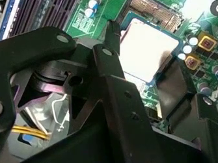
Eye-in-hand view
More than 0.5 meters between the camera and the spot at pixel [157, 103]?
no

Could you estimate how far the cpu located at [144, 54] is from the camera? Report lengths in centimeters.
around 15.3 centimeters

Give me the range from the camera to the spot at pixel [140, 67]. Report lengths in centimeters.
around 15.8 centimeters

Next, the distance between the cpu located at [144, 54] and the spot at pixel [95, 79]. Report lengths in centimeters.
around 6.1 centimeters

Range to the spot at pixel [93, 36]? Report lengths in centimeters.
around 18.9 centimeters

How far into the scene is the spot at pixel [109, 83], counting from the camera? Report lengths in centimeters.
around 9.0 centimeters

